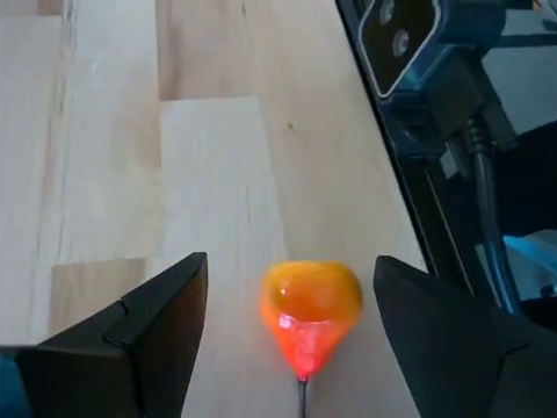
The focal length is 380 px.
front-most of the orange fruit at pixel [310, 304], the spot at pixel [36, 40]:
The orange fruit at pixel [310, 304].
the spot at pixel [186, 290] camera distance:
8.3cm.
camera-to-spot at pixel [468, 208] distance:
14.5cm.
